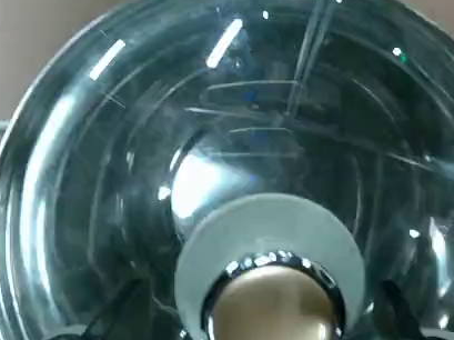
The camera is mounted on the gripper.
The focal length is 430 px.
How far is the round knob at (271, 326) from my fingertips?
0.032 m.
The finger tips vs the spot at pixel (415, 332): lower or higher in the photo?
Higher.
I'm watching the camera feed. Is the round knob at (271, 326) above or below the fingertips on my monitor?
Below.
